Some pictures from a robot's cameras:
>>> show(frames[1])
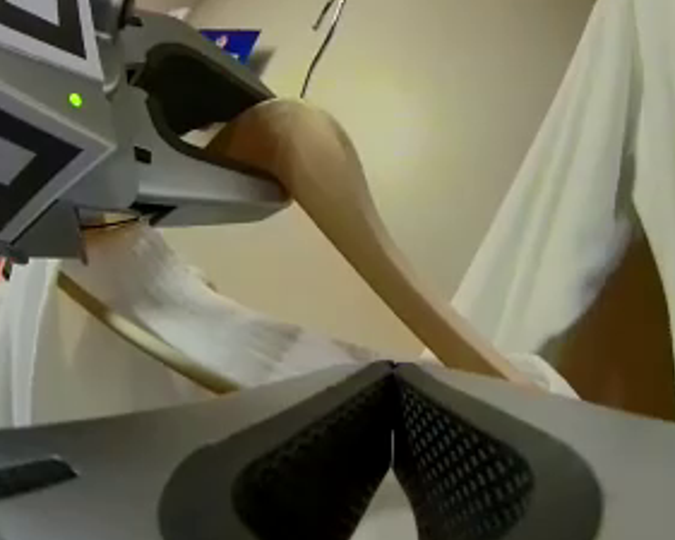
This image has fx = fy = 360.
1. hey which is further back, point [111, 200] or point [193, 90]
point [193, 90]
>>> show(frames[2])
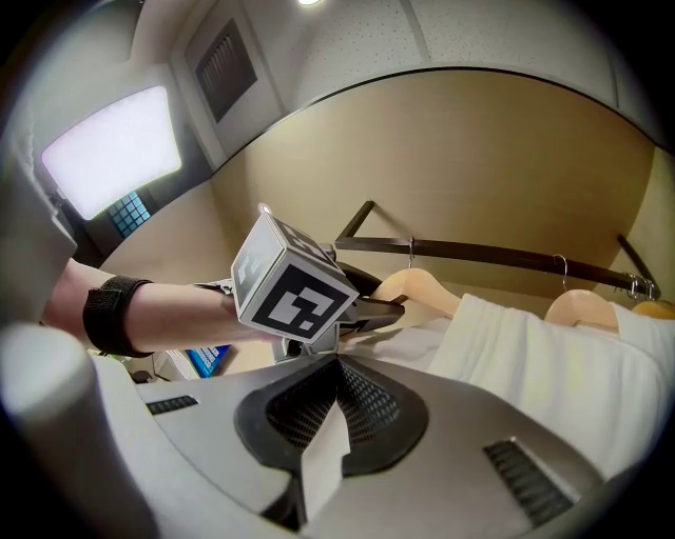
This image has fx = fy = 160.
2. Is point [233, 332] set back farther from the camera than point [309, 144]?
no
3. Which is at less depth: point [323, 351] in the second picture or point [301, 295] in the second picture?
point [301, 295] in the second picture
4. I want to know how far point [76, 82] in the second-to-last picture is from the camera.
around 7.6 cm
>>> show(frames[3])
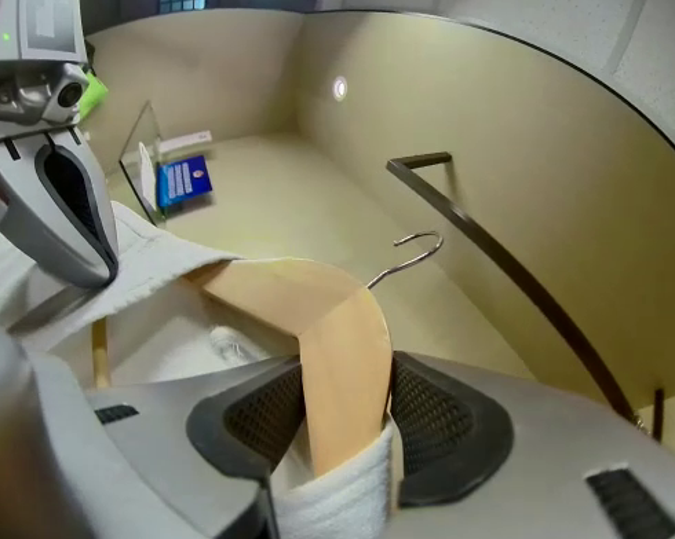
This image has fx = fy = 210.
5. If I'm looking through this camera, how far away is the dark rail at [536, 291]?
around 20.5 cm
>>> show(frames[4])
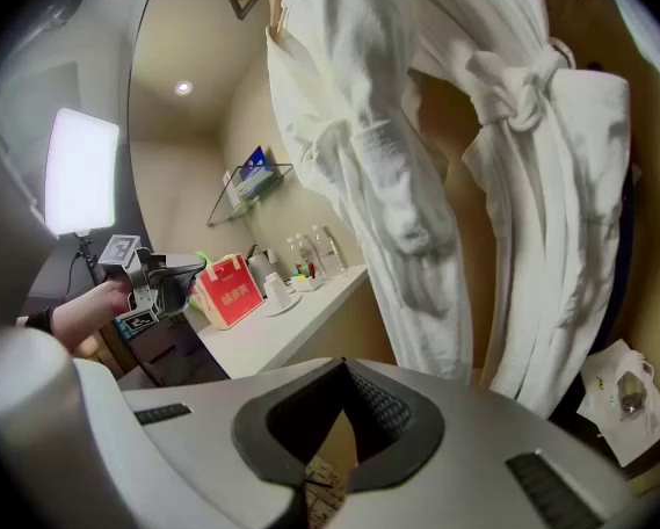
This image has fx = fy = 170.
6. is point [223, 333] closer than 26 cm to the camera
no
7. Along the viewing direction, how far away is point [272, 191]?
around 83.5 cm
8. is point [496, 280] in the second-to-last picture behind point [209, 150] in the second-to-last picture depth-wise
no
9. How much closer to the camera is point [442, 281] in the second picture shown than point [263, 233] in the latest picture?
51.5 cm
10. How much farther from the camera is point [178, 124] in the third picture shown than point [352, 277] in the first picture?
13.9 cm
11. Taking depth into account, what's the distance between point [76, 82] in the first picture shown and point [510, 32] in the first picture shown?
around 54.5 cm
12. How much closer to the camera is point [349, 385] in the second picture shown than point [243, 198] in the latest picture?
73.3 cm
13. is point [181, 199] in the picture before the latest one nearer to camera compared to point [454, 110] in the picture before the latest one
no
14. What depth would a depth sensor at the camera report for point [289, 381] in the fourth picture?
around 7.7 cm
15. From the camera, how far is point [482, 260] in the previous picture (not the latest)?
around 45.2 cm
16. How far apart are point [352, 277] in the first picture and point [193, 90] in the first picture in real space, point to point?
around 34.9 cm
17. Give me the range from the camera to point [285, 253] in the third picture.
around 53.2 cm
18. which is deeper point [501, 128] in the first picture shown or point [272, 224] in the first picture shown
point [272, 224] in the first picture shown
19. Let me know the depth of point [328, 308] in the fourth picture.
around 46.4 cm
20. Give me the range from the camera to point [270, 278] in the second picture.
around 8.8 cm
